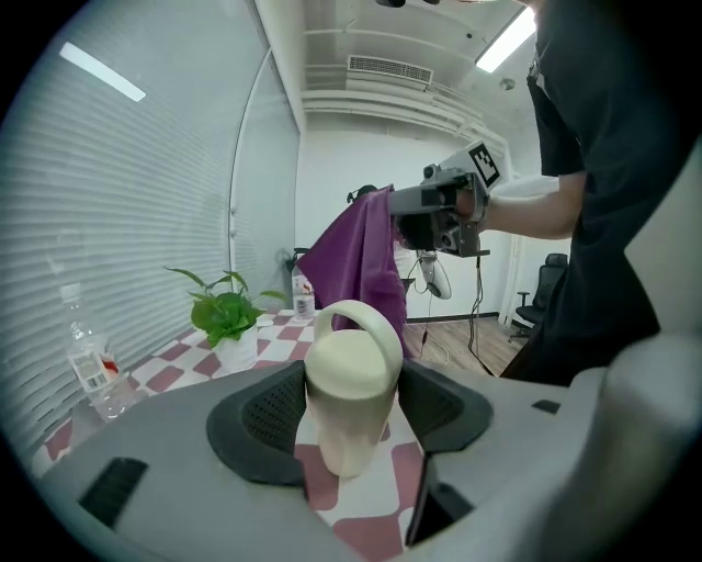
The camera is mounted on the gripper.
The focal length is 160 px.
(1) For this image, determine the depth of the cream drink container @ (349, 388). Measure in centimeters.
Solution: roughly 7.5 centimeters
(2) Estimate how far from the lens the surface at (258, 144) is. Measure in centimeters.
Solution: roughly 76.0 centimeters
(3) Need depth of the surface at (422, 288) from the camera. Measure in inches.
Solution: roughly 89.1 inches
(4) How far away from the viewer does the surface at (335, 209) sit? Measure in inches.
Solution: roughly 71.0 inches
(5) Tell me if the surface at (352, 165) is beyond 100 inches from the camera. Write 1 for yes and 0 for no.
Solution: 0
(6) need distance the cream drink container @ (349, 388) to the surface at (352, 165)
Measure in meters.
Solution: roughly 2.262 meters
